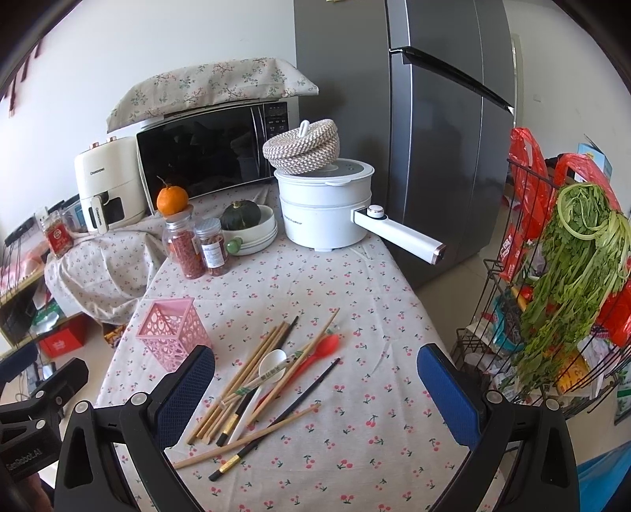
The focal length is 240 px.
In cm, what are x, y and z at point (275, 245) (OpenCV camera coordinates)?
(-10.7, -8.1, 60.6)

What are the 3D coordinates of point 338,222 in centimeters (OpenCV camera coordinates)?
(4.7, -11.9, 51.6)

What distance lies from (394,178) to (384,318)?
39.4cm

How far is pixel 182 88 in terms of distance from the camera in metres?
0.406

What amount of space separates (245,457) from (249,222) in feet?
1.582

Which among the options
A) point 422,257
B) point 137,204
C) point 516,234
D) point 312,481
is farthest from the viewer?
point 137,204

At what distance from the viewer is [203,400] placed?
286 mm

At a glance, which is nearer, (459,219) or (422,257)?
(422,257)

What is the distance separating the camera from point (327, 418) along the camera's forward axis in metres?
0.268

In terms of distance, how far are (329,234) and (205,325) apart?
0.324 m

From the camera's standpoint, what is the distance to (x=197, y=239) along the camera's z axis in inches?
18.10

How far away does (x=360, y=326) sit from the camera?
1.281 feet

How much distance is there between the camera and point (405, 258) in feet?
2.404

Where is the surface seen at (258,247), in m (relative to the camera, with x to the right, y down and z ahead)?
(-0.138, -0.070, 0.560)

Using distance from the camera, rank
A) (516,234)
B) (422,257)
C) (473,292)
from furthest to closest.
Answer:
(473,292) → (422,257) → (516,234)

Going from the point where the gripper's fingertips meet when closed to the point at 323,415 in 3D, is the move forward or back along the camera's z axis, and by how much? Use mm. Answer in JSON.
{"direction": "forward", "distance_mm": 142}

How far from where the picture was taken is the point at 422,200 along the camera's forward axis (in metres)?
0.619

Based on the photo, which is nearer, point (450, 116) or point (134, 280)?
point (450, 116)

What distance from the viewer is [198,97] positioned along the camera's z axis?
440 mm

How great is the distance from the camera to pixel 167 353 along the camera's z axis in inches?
10.91

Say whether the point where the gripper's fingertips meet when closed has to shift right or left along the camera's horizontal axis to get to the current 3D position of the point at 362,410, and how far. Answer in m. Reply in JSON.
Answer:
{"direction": "right", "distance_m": 0.056}

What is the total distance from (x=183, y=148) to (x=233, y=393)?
611mm

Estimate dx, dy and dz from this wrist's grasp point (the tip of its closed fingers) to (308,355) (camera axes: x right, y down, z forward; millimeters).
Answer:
(-14, 79, 217)

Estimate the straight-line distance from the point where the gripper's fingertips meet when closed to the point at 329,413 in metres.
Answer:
0.200

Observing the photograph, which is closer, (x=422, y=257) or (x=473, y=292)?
(x=422, y=257)

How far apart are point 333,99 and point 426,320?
0.735 meters

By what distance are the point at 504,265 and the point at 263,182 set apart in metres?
0.709
